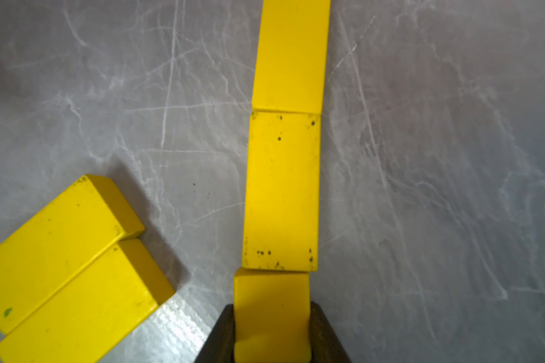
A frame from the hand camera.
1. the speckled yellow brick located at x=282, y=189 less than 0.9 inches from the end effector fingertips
No
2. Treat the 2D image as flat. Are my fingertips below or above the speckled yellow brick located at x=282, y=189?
Below
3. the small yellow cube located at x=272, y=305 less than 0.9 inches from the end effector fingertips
Yes
